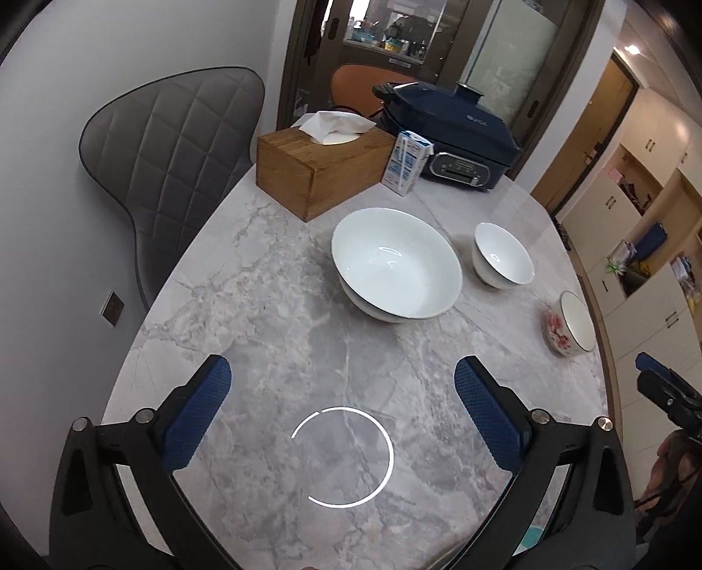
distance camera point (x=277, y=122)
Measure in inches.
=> It's 58in away.
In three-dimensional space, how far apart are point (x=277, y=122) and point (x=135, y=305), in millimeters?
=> Just about 1333mm.
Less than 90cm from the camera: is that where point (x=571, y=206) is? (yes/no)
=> No.
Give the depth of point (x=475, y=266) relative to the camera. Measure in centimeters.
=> 37cm or so.
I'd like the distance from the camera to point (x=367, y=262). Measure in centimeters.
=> Close to 35cm.
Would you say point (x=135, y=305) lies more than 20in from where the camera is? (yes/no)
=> Yes.
